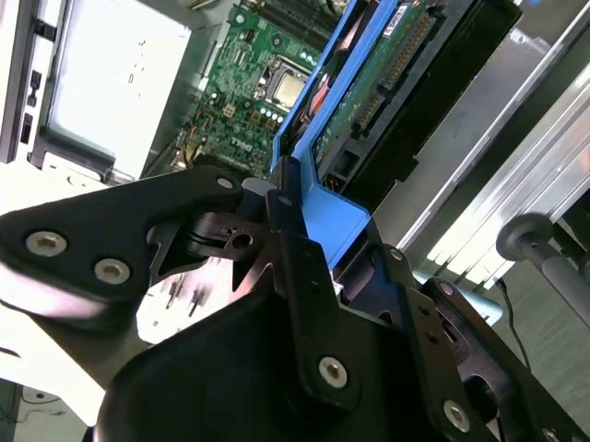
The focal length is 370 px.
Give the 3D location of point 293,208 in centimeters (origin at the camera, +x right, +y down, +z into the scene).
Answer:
(0.0, -0.3, 11.6)

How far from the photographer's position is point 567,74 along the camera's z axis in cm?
25.9

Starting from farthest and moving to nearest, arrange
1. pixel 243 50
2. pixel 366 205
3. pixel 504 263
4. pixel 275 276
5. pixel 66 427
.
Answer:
pixel 66 427 → pixel 504 263 → pixel 243 50 → pixel 366 205 → pixel 275 276

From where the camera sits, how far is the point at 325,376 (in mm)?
64

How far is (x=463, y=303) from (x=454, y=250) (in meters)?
0.467

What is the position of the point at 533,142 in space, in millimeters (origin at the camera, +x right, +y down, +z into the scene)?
(309, -99, 468)

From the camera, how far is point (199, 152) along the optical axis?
0.436 meters

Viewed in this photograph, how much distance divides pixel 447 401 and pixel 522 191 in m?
0.521

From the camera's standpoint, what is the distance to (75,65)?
0.261m

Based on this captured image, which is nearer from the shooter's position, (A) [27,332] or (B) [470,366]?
(A) [27,332]

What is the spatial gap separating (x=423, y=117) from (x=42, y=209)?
11.2 cm

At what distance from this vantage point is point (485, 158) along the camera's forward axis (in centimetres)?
29.3

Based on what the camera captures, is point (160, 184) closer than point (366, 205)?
Yes

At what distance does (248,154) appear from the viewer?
1.456ft

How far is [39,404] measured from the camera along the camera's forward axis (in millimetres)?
1783

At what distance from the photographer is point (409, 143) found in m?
0.128

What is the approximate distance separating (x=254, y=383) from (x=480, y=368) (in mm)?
69

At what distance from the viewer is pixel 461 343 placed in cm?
10.6

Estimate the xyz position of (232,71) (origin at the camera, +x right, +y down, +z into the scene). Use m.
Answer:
(-0.068, -0.162, 0.398)

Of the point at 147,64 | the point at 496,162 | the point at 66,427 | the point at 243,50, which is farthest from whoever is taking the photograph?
the point at 66,427

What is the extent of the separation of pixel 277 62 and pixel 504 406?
1.244 ft

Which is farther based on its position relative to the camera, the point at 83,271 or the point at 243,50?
the point at 243,50
